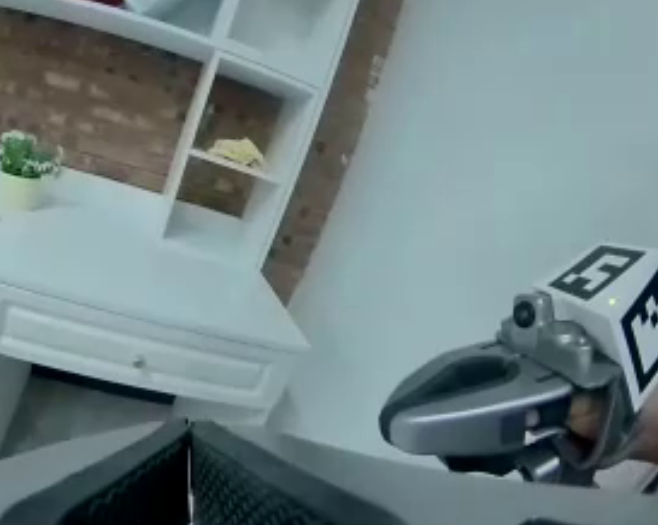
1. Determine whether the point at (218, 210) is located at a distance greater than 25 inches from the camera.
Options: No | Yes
Yes
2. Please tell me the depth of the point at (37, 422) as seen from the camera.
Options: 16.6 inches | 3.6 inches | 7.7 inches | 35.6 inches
35.6 inches
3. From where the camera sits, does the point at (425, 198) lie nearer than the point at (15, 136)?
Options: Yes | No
No
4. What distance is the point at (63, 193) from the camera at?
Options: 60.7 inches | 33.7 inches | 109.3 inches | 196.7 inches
33.7 inches
